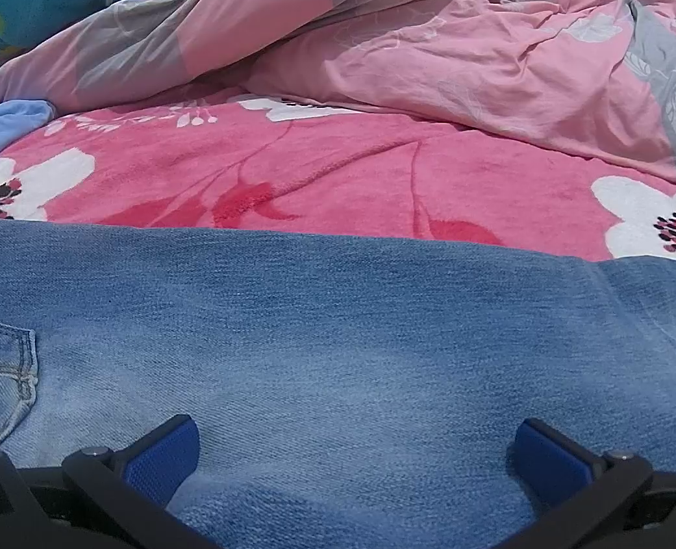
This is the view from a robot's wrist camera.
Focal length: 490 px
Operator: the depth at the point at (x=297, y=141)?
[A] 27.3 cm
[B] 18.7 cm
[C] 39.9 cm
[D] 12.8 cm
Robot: C
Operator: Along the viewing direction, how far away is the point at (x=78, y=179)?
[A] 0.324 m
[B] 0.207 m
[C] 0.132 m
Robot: A
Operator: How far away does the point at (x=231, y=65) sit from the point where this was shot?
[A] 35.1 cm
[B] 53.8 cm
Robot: B
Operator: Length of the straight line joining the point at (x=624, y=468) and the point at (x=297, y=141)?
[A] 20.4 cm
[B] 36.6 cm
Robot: B
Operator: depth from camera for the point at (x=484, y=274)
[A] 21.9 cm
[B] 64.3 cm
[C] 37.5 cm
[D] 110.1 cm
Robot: A
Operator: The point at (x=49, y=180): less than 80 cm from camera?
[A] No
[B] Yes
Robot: B
